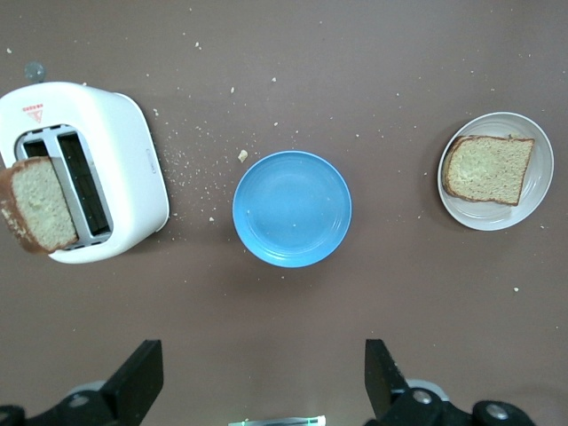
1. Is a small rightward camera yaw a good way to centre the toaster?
no
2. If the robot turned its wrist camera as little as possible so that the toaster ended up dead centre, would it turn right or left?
left
